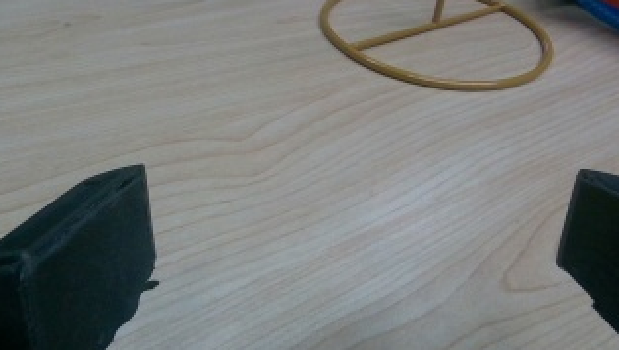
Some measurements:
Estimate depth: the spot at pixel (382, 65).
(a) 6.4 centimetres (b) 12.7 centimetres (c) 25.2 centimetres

c

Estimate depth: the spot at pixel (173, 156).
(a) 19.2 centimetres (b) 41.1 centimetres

a

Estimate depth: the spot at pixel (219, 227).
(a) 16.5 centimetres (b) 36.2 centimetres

a

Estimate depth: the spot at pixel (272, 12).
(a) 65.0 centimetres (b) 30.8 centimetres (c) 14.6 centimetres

b

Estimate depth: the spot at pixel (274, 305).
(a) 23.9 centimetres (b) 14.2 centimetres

b

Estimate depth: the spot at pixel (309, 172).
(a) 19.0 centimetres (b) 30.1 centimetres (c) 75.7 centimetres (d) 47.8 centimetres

a

